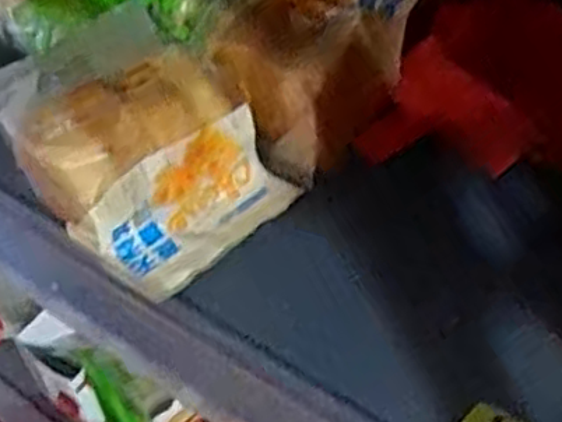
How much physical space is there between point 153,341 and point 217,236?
0.064 metres

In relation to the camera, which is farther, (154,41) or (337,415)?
(154,41)

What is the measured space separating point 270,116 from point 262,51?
1.44 inches

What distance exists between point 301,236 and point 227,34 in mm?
125

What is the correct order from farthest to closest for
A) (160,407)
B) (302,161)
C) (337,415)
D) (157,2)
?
(160,407) > (157,2) > (302,161) > (337,415)

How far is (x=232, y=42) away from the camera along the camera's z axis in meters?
0.471

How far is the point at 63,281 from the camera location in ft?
1.481

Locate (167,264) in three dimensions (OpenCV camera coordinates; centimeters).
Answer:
(-5.9, 2.8, 43.6)

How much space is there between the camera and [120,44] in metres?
0.462

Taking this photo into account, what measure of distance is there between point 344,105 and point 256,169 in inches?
2.56

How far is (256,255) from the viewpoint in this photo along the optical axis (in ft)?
1.435

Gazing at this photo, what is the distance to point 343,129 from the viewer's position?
0.459 m

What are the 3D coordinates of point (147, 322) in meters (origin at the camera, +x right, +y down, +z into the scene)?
(-0.067, 0.056, 0.421)

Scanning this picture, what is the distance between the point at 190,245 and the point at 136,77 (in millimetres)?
93

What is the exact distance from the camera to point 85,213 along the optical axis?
413 mm

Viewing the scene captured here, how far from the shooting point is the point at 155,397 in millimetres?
658

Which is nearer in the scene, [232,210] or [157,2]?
[232,210]

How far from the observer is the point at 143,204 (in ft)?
1.444

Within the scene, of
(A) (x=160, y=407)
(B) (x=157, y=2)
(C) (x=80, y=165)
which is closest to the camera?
(C) (x=80, y=165)

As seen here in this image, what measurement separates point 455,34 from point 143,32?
18.5 cm

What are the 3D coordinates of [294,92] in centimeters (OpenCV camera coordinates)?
(0.7, -6.4, 45.0)

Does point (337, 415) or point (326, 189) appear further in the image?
point (326, 189)

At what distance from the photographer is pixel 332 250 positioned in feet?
1.463
